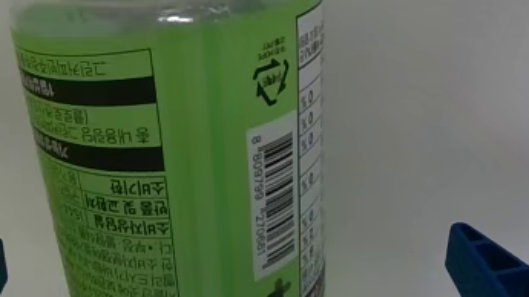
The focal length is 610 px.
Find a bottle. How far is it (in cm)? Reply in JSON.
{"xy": [190, 259], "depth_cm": 11.2}
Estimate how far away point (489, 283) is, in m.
0.117
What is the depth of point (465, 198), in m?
0.153
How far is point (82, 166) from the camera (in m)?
0.110
